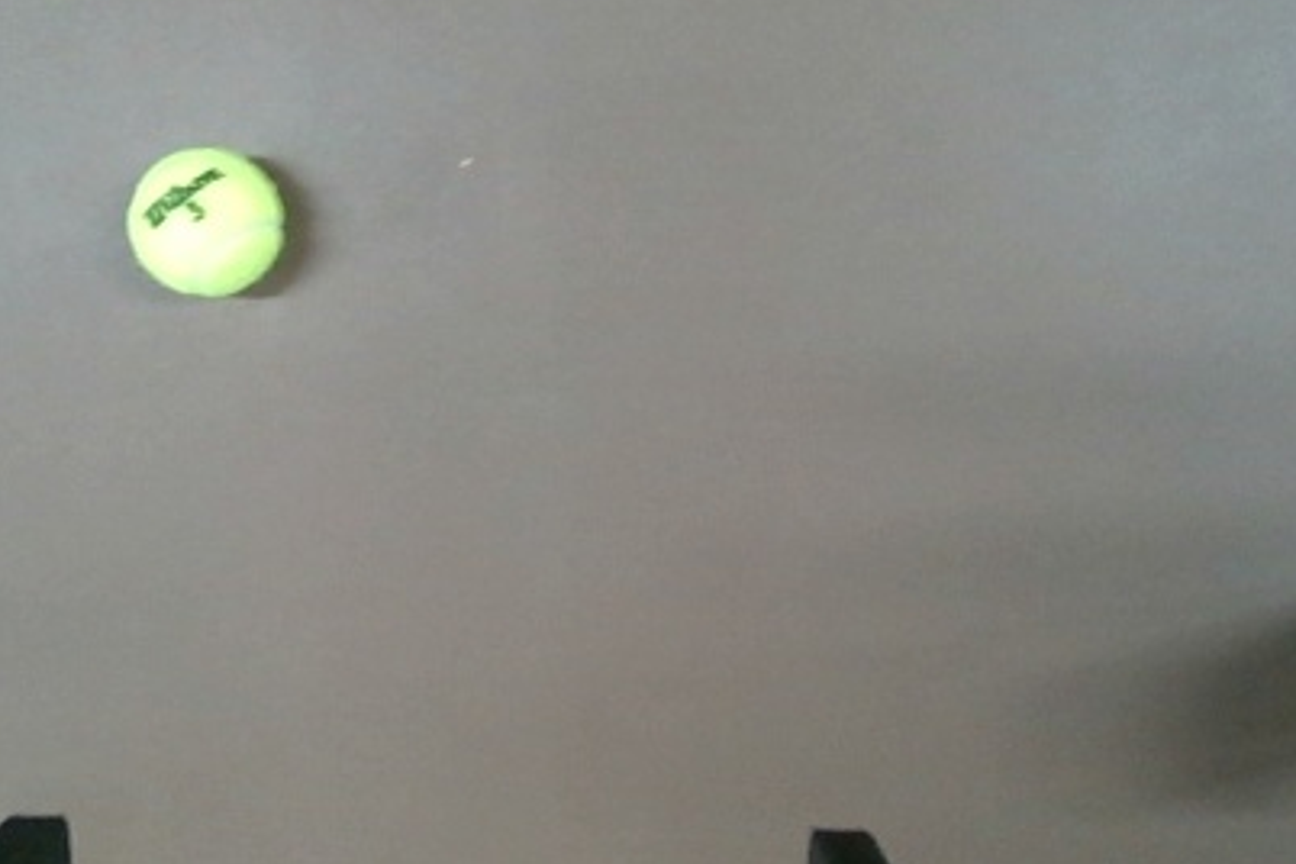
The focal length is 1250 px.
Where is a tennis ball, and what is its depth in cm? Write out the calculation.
Pixel: (204, 204)
Endpoints: (127, 222), (282, 222)
Apparent size = 282 - 127 = 155 px
Real size: about 6.9 cm
Distance from the camera = focal length * real size / apparent size = 1250 * 6.9 / 155 = 55.6 cm
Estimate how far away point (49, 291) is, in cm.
62.7
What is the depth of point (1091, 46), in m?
0.569
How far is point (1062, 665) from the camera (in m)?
0.611
